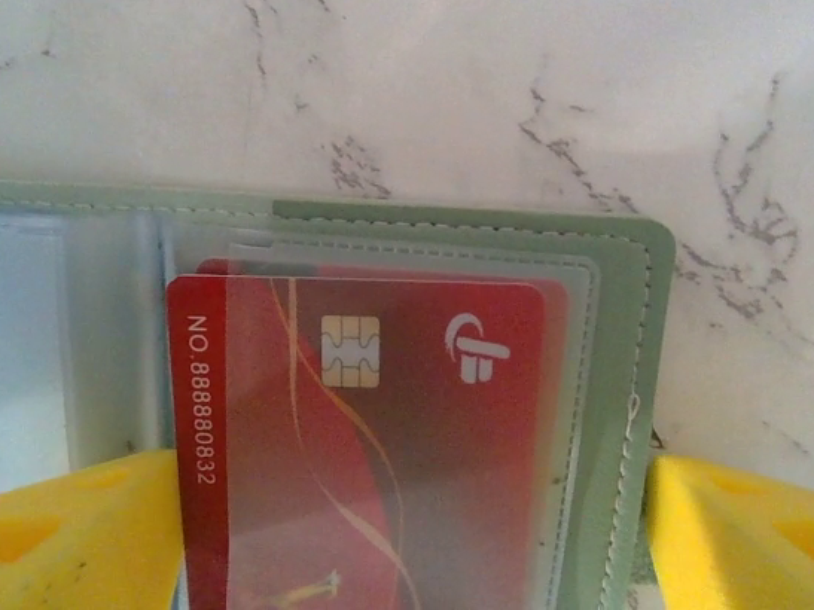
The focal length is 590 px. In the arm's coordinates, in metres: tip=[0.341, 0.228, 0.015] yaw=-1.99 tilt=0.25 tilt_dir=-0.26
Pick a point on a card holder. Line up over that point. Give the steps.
Card holder: pixel (618, 387)
Where the gripper would land: (418, 483)
Offset right in the image ≈ 0.029 m
Offset up in the image ≈ 0.017 m
Image right, in the arm's axes = (cos(yaw), sin(yaw)) = (cos(-1.99), sin(-1.99)) = (-0.407, -0.913)
Image up, in the arm's axes = (-sin(yaw), cos(yaw)) = (0.913, -0.407)
Move = offset right × image right + offset up × image up = 0.029 × (-0.407, -0.913) + 0.017 × (0.913, -0.407) = (0.004, -0.033) m
Target = tip + move = (0.341, 0.228) + (0.004, -0.033) = (0.345, 0.195) m
Length of the move = √(0.004² + (-0.033)²) = 0.033 m
Lined up before the move (within 0.02 m)? 0.033 ≥ 0.02, so no
